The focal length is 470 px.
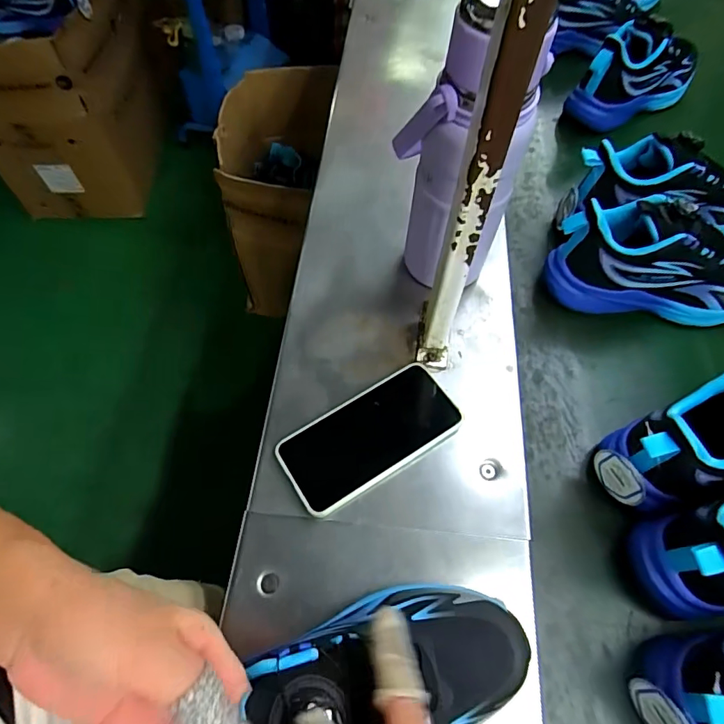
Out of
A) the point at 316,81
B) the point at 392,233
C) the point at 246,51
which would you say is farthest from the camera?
the point at 246,51

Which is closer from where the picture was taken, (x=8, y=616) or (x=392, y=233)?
(x=8, y=616)

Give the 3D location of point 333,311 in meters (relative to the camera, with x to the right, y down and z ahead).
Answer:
(-0.031, -0.054, 0.503)

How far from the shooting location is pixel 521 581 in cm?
36.7

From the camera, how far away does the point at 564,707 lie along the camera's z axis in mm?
343

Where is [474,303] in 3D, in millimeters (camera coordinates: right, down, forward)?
(123, -63, 515)

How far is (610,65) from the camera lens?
0.630 meters

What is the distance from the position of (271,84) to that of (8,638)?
3.999 feet

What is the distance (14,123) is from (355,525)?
1.405 m

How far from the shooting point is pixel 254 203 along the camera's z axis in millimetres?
964

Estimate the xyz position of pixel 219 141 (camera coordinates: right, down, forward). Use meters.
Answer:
(-0.308, -0.476, 1.022)

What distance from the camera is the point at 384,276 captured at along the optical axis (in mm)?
533

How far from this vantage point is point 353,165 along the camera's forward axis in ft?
1.967

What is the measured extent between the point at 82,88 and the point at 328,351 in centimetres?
117.1

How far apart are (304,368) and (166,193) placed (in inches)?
54.34

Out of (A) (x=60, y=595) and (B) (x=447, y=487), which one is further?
(B) (x=447, y=487)

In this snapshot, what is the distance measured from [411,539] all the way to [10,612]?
0.873ft

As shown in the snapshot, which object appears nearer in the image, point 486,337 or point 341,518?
point 341,518

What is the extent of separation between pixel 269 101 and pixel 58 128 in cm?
56.3

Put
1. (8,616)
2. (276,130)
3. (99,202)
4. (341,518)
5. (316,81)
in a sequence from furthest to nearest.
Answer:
1. (99,202)
2. (276,130)
3. (316,81)
4. (341,518)
5. (8,616)

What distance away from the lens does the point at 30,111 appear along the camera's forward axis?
1.175 meters

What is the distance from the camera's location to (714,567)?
29.5 cm

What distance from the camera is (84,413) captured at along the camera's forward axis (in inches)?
44.55
